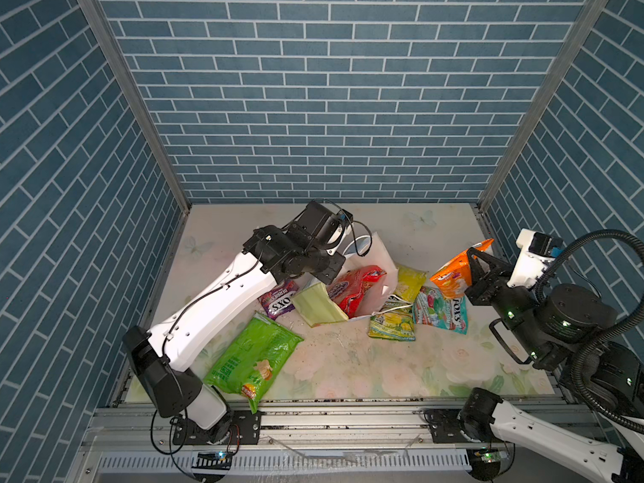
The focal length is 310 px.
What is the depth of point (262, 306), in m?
0.945
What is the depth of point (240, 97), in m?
0.937
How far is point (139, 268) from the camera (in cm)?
97.9
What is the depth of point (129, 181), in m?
0.917
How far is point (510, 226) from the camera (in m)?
1.117
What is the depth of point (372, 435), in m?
0.746
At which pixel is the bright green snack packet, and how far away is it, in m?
(247, 366), 0.804 m
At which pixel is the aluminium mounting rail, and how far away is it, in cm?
(299, 444), 73.7 cm
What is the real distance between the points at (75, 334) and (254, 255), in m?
0.551
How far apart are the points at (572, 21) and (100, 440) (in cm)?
155.3
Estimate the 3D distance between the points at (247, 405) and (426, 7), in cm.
105.8
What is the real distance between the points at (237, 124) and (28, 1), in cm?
50.5
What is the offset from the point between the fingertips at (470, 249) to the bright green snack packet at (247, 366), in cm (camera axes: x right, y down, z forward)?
-46.4, 31.3, 23.2
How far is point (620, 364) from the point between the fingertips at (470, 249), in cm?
24.7
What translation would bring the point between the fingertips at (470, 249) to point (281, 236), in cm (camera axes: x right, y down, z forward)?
-33.6, -2.6, -7.9
